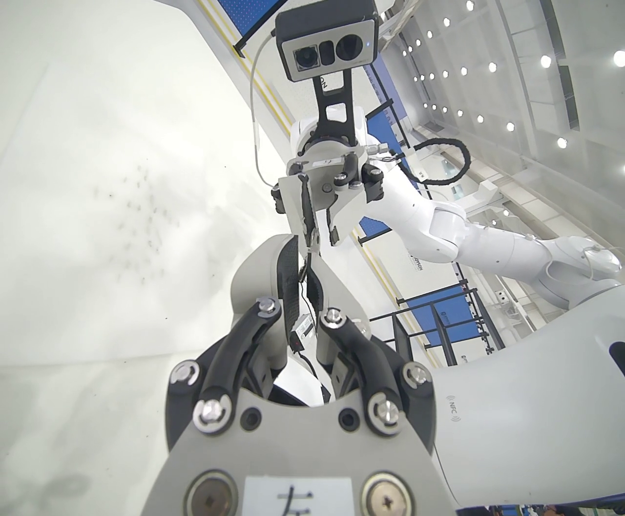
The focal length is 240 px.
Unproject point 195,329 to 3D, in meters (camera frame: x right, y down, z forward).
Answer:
(-0.122, 0.080, 0.259)

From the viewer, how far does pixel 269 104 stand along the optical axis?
8.770 feet

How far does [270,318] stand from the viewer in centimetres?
8.8

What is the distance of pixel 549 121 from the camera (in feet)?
11.995

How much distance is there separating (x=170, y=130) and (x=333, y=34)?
0.284 meters

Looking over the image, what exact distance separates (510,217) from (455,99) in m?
3.100

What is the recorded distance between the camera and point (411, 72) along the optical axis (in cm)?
527.6

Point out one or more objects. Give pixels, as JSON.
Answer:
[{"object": "small silver key", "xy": [313, 241]}]

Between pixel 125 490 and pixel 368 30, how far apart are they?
374 mm

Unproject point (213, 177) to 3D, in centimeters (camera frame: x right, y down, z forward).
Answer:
(-14.6, -13.1, 37.5)

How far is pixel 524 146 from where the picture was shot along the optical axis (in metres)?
4.447

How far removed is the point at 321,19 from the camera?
0.454 ft

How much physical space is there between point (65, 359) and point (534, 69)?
19.749ft

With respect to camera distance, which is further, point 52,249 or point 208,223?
point 208,223

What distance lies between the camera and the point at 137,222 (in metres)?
0.242

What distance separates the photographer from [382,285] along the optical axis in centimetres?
388.9

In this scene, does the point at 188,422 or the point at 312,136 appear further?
the point at 312,136

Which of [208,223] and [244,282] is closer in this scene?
[244,282]
